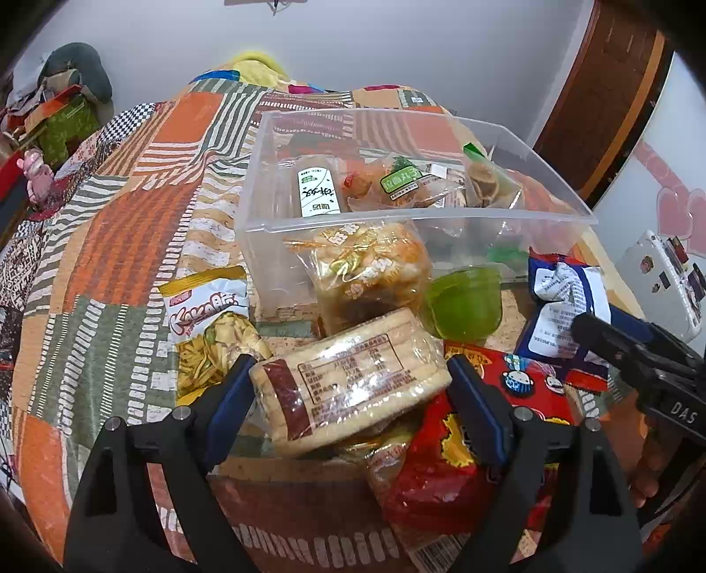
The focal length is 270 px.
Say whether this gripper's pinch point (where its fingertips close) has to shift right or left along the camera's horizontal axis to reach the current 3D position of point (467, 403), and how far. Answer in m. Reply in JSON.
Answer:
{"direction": "right", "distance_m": 0.040}

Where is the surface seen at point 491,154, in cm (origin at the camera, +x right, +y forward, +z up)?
(16.1, 26.1, 15.3)

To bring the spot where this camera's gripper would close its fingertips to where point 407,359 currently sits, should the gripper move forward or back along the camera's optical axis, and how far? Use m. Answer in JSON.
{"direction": "back", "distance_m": 0.034}

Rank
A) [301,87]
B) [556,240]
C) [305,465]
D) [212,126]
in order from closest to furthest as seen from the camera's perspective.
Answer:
[305,465], [556,240], [212,126], [301,87]

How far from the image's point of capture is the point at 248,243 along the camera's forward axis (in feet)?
0.375

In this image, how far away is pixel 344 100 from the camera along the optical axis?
1.755 ft

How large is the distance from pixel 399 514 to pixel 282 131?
0.267m

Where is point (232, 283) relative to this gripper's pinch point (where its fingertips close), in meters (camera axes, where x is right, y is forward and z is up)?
(-0.069, 0.014, 0.036)

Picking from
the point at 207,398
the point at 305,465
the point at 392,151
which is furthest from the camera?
the point at 392,151

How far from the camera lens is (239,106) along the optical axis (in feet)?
1.413

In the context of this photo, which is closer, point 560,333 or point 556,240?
point 560,333

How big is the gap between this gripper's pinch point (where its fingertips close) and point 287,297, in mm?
56

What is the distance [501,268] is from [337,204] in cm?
12.8

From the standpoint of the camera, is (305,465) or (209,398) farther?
(305,465)

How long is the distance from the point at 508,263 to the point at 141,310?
0.285 m

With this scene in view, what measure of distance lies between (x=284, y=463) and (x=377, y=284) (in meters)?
0.100

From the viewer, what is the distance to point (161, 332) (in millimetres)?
163

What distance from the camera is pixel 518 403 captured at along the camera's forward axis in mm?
101

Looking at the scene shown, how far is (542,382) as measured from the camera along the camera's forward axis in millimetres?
109

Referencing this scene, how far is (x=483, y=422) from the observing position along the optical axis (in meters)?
0.071

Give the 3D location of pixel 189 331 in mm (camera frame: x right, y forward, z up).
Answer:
(-92, 130, -26)

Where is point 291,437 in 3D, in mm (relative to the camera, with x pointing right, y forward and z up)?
(-21, 80, -52)

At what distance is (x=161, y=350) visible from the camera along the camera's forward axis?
0.156 m

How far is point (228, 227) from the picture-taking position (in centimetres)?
20.7

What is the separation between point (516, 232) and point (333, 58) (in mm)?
1528

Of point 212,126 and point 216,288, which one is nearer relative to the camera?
point 216,288

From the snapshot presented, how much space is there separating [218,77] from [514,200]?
2.422 ft
